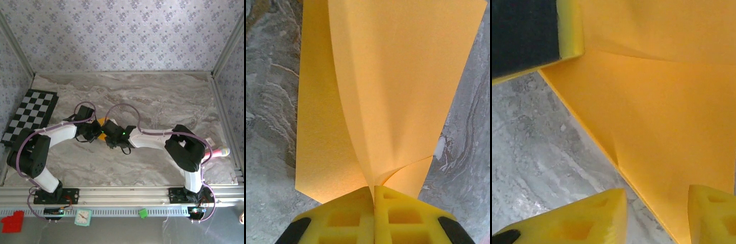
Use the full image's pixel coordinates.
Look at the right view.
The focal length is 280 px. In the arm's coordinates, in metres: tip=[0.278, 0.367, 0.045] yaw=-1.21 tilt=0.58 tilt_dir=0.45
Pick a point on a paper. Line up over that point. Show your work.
Paper: at (669, 66)
Going straight down, the gripper lands at: (662, 185)
Error right in the picture ≈ 0.005 m
Error up in the picture ≈ 0.050 m
Picture right, in the arm's axes = (cos(yaw), sin(yaw)) = (cos(-1.21), sin(-1.21)) = (0.353, -0.936)
Picture up, in the arm's axes = (-sin(yaw), cos(yaw)) = (0.936, 0.353)
Move = error right × picture right + error up × picture up = 0.005 × (0.353, -0.936) + 0.050 × (0.936, 0.353) = (0.049, 0.013) m
Target = tip + move = (0.278, 0.367) + (0.049, 0.013) = (0.327, 0.380) m
Distance to move = √(0.049² + 0.013²) = 0.051 m
Lined up before the move (within 0.02 m)? 0.051 ≥ 0.02, so no
